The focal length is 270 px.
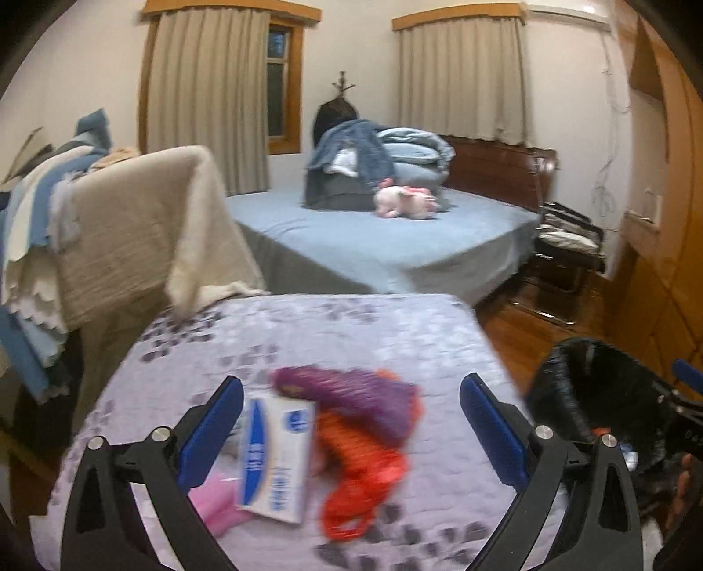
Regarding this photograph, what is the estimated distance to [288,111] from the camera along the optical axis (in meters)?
2.28

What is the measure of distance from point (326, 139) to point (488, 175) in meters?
1.59

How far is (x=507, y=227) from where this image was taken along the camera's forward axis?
4.339ft

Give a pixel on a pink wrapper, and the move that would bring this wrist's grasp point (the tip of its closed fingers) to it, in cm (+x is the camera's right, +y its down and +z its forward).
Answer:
[215,501], offset (-11.4, 13.5, 2.6)

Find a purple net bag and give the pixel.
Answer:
(351, 391)

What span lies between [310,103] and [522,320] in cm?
283.0

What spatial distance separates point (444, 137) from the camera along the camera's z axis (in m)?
2.23

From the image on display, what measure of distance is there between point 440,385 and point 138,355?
0.45m

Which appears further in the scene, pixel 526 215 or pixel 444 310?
pixel 526 215

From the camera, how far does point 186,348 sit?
35.4 cm

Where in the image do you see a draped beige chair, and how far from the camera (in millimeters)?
(132, 233), 363 millimeters

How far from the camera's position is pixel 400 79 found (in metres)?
2.24

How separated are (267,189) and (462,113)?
2.06m

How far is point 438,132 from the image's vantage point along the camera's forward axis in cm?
223.9

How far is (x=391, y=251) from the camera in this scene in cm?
80.0

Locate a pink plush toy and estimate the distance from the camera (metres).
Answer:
(404, 202), 1.207 metres

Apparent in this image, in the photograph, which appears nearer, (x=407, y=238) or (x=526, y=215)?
(x=407, y=238)

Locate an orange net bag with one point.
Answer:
[364,461]

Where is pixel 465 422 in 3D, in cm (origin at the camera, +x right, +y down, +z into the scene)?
(12.8, 13.9, 26.1)

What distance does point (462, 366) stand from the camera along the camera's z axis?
33.7 centimetres

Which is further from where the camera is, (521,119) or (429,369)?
(521,119)

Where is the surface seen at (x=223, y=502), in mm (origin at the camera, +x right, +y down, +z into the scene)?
(-107, 171, 158)
